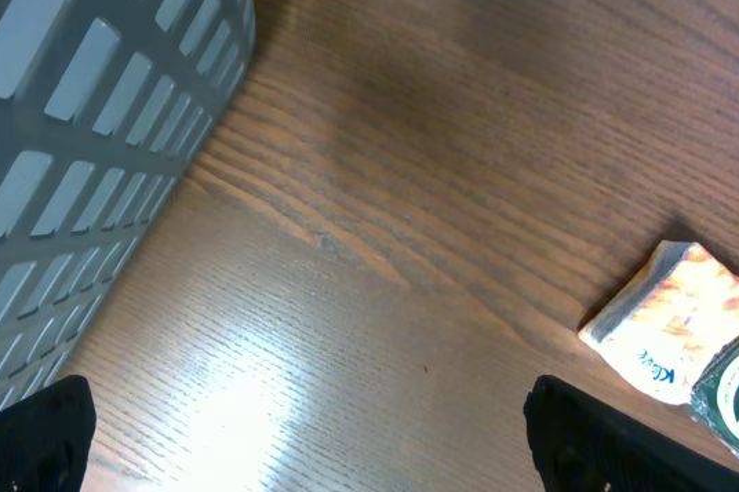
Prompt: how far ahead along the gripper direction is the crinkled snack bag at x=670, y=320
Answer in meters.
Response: 0.120 m.

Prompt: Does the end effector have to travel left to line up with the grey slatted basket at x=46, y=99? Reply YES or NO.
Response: YES.

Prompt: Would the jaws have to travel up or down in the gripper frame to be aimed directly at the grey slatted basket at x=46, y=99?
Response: Up.

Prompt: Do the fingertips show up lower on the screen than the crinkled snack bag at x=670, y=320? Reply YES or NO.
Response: YES.

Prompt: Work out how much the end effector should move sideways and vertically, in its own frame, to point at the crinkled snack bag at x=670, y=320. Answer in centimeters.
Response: 19.0 cm to the right; 6.5 cm down.

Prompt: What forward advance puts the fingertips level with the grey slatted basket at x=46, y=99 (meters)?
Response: 0.050 m.

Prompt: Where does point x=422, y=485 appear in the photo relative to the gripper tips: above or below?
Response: Below.

